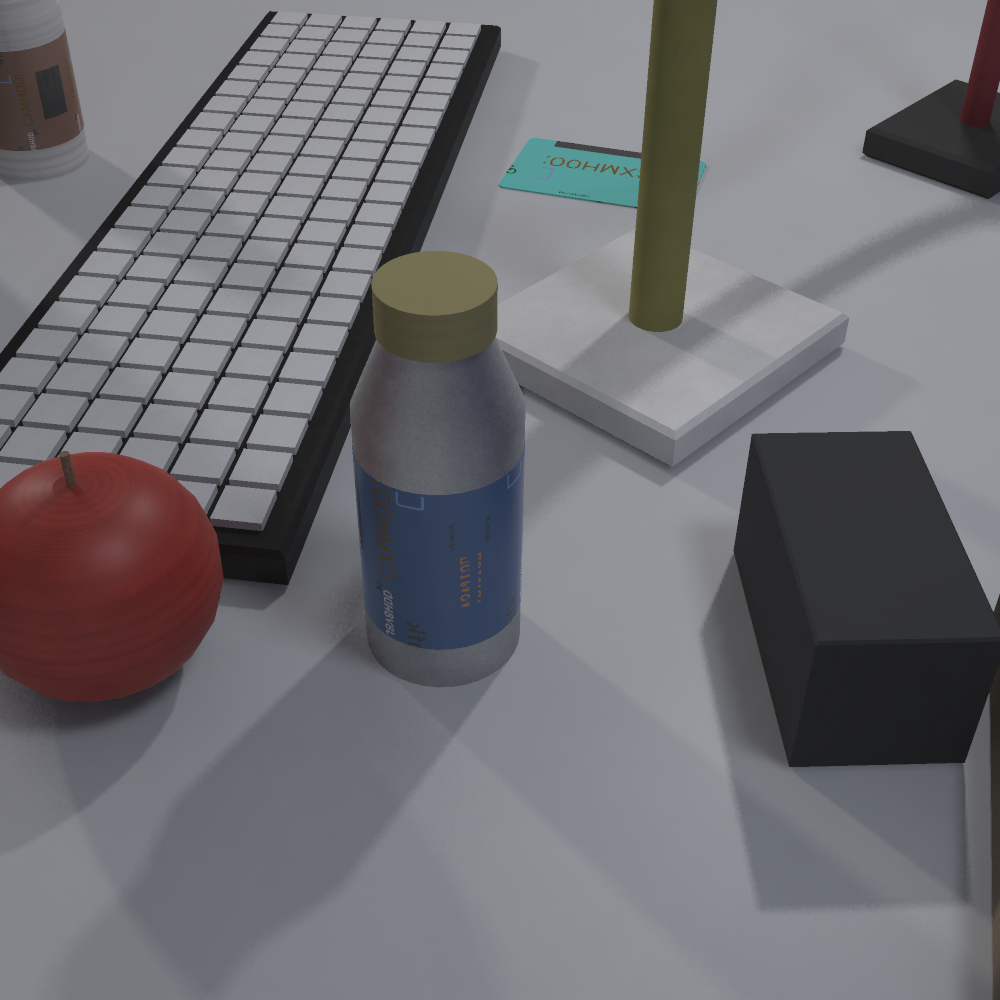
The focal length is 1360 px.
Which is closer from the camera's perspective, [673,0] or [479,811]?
[479,811]

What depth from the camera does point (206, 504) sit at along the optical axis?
0.41 meters

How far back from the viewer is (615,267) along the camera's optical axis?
53.2 cm

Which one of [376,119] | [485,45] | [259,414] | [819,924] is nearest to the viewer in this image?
[819,924]

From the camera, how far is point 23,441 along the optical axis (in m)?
0.44

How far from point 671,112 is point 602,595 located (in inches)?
6.30

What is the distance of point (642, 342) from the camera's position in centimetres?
49.0

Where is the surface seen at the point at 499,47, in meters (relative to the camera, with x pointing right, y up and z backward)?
(0.000, 0.244, -0.736)

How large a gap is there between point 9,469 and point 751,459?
0.23 metres

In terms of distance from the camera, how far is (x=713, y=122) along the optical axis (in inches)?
26.46

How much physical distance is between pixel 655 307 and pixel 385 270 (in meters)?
0.18

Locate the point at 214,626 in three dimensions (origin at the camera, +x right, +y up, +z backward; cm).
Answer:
(-8.3, -3.7, -39.8)

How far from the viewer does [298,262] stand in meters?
0.53

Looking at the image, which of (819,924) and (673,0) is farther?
(673,0)

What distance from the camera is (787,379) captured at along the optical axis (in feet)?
1.61

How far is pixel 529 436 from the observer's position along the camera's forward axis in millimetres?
471

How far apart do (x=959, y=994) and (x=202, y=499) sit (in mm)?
250
